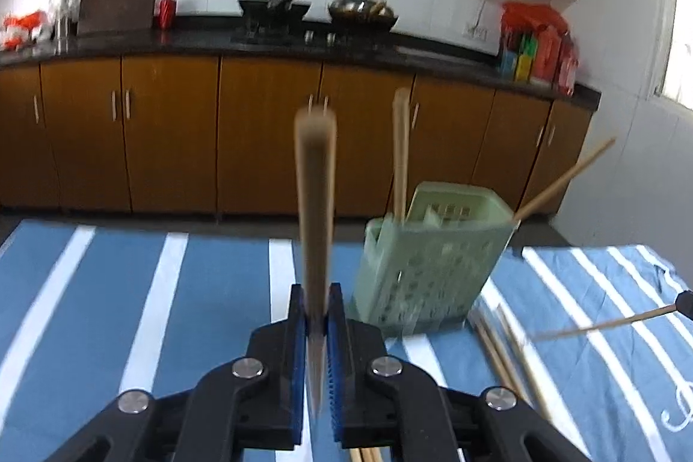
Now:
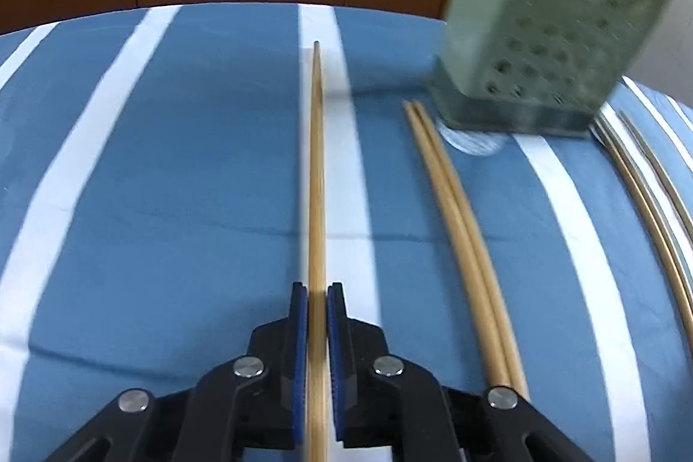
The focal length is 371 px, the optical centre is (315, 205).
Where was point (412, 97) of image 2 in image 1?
hidden
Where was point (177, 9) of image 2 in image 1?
[186, 241]
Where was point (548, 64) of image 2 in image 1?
[417, 300]
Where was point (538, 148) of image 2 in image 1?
[418, 345]
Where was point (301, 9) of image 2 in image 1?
[270, 248]
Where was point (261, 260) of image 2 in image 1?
hidden
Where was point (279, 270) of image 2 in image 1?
hidden
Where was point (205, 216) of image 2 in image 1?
hidden
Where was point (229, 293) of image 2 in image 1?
hidden
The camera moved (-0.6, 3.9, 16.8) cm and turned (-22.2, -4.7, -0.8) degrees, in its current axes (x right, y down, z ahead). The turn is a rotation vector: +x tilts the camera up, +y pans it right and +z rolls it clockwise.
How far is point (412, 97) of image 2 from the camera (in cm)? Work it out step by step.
Same point in image 1: hidden, so can't triangulate
Estimated depth ≈ 21.3 cm
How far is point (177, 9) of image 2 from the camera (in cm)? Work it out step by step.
Same point in image 1: (186, 241)
Lens distortion: too large to triangulate
Estimated depth ≈ 26.8 cm
